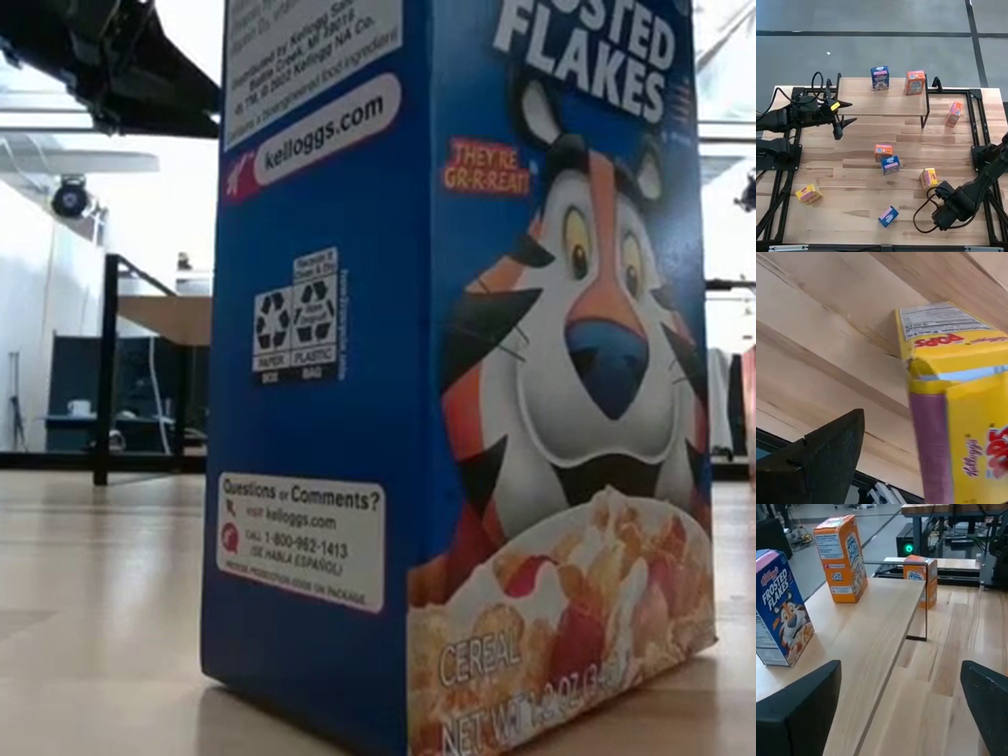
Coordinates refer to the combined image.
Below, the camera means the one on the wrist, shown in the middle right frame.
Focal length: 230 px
[request] What left-right shift would put the TCP in line with the yellow box seen at x=967, y=392?
[reply] Right by 6 millimeters
[request] quick one: wrist camera frame, up or down for the fingers to point at the yellow box seen at x=967, y=392
[1] up
[2] down
[reply] [1] up
